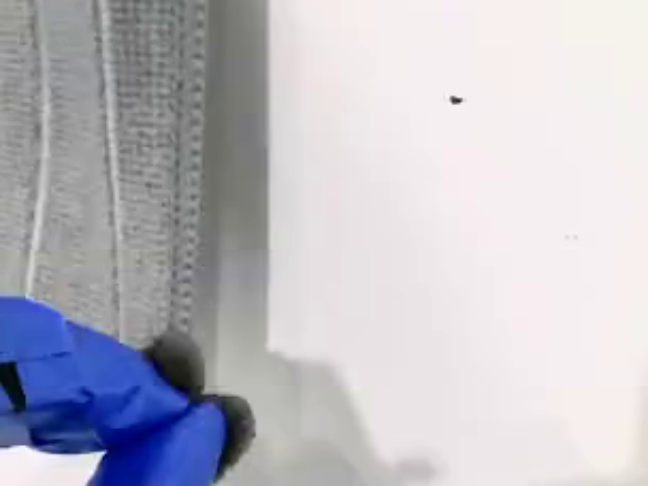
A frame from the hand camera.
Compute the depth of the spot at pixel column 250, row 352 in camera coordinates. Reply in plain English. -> Close to 17.8 centimetres.
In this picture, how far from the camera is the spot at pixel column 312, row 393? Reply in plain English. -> Approximately 17.4 centimetres.
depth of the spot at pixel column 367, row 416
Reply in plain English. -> I'd estimate 16.9 centimetres.
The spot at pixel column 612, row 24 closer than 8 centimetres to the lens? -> nope
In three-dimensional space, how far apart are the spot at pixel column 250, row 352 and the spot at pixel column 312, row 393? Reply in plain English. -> About 1.4 centimetres apart.
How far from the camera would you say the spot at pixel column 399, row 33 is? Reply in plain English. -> Around 15.3 centimetres.
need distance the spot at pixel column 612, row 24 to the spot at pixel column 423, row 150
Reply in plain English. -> It comes to 3.3 centimetres.
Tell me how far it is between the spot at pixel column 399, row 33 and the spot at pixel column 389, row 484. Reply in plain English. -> approx 7.7 centimetres
